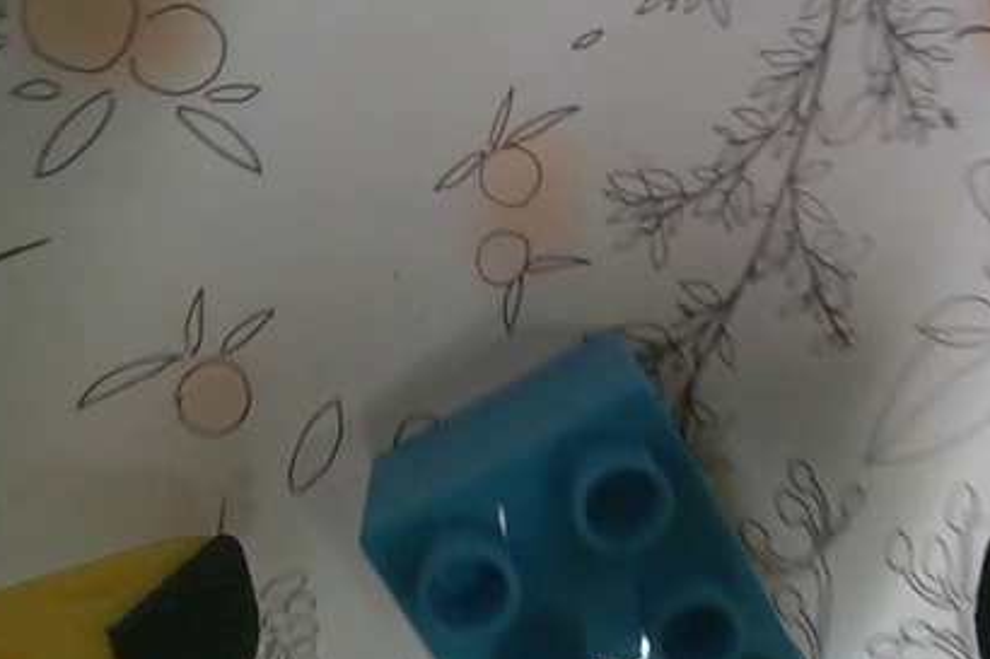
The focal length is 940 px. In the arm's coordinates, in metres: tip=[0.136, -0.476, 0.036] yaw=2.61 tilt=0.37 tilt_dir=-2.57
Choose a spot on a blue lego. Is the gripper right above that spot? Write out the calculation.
Blue lego: pixel (556, 551)
Spot straight below the gripper: (613, 572)
Gap right in the image ≈ -0.006 m
Gap up in the image ≈ 0.003 m
Image right, in the arm's axes = (cos(yaw), sin(yaw)) = (cos(2.61), sin(2.61)) = (-0.862, 0.507)
Image up, in the arm's axes = (-sin(yaw), cos(yaw)) = (-0.507, -0.862)
Move = gap right · image right + gap up · image up = -0.006 · (-0.862, 0.507) + 0.003 · (-0.507, -0.862) = (0.004, -0.006) m
New position = tip + move = (0.136, -0.476) + (0.004, -0.006) = (0.140, -0.482) m
Distance to move = √(0.004² + (-0.006)²) = 0.007 m
Lined up (within 0.02 m)? 0.007 < 0.02, so yes
